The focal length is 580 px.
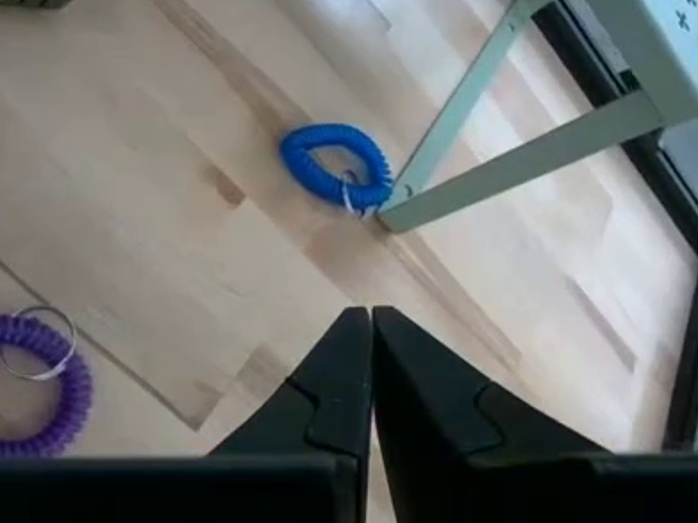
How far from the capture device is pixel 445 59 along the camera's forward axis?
1.159 ft

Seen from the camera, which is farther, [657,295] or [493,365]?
[657,295]

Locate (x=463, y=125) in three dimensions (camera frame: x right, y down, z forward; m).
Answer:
(0.068, -0.081, 0.349)

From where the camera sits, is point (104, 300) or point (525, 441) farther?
point (104, 300)

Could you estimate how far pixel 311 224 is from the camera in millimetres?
270

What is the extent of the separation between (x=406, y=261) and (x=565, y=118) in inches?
7.93

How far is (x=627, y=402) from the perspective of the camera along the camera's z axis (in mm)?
398

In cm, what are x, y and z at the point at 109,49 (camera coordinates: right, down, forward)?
(-9.6, -8.5, 22.6)

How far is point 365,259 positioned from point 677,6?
0.162 meters

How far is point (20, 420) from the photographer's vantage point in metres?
0.185

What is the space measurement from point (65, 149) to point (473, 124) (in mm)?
238

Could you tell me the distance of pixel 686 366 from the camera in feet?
1.459

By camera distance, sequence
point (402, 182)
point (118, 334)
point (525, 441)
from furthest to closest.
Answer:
point (402, 182) → point (118, 334) → point (525, 441)

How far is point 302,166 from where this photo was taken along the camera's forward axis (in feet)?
0.866

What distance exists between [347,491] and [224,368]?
0.667ft

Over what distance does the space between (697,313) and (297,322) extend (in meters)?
0.369

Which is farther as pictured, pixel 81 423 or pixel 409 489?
pixel 81 423

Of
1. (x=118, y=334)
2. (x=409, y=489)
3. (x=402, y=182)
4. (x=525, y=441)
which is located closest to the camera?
(x=525, y=441)

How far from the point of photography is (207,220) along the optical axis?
23.9 centimetres

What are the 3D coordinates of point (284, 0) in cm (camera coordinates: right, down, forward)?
(-3.2, -13.0, 28.5)

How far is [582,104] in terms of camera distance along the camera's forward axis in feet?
1.447

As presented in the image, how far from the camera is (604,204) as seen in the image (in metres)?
0.429

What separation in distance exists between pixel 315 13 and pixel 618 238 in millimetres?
277
